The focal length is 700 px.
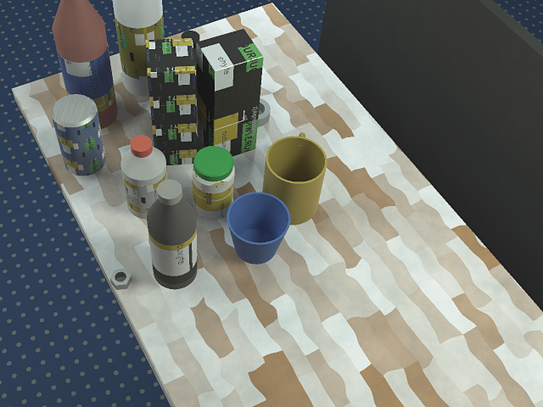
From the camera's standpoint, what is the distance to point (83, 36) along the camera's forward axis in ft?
3.271

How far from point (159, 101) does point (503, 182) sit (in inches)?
23.75

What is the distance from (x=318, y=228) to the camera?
106.9 cm

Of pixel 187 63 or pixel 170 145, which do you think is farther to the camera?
pixel 170 145

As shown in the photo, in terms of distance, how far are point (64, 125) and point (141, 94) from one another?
0.228 metres

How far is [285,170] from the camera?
109.6 centimetres

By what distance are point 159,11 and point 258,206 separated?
347 mm

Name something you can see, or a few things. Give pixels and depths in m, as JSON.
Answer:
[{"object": "nut", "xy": [118, 275], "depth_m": 0.989}, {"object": "mug", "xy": [297, 168], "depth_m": 1.091}, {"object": "box", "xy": [173, 98], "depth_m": 0.997}]

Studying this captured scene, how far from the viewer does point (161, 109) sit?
3.321 ft

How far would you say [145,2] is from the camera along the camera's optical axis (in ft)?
3.450

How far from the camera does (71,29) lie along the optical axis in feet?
3.242

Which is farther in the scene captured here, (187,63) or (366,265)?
(366,265)

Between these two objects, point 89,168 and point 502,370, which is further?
point 89,168

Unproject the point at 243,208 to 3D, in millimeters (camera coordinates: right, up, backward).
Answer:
(-41, -7, -1015)

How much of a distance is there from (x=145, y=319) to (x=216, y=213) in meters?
0.191

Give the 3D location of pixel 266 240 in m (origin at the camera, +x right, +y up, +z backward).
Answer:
(-0.007, -0.055, -1.045)

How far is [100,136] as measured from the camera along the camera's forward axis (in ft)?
3.468

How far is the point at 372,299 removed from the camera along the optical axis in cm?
100.5
